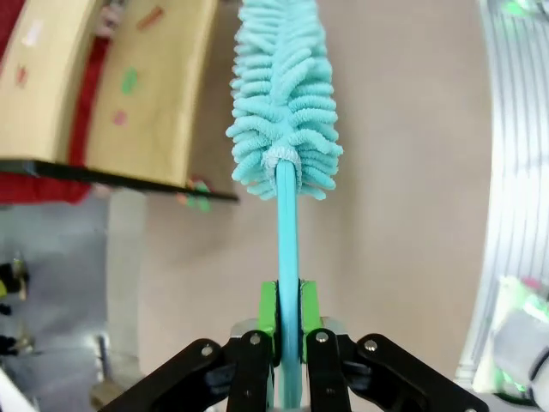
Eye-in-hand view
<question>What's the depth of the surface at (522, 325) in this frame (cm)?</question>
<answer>41cm.</answer>
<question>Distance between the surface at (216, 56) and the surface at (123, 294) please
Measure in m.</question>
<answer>~1.66m</answer>
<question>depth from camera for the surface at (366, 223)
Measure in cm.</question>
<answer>Maybe 44cm.</answer>
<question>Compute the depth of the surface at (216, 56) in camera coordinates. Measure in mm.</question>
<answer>About 529mm from the camera.</answer>
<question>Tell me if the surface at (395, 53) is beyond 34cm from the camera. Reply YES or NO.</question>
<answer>YES.</answer>
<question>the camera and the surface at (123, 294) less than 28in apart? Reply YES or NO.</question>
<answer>NO.</answer>
